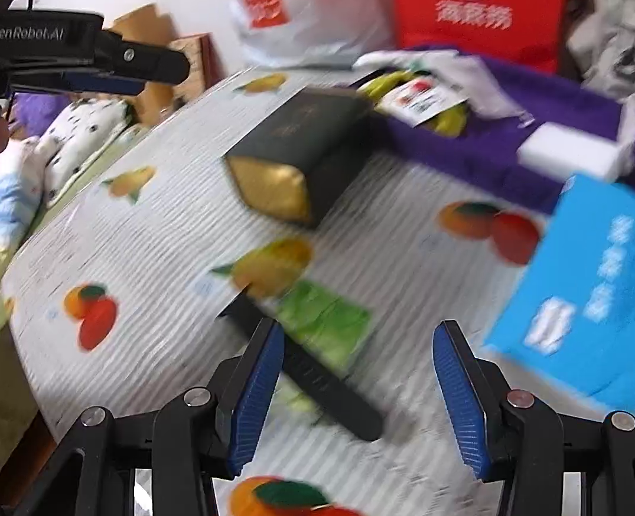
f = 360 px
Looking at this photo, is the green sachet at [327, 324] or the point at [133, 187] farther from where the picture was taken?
The point at [133, 187].

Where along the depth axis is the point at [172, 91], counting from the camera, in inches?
36.2 in.

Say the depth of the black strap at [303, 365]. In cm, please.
18.7 cm.

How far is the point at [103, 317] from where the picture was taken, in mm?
270 mm.

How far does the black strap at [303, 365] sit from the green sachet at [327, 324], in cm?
3.0 cm.

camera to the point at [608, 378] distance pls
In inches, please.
4.5 in.

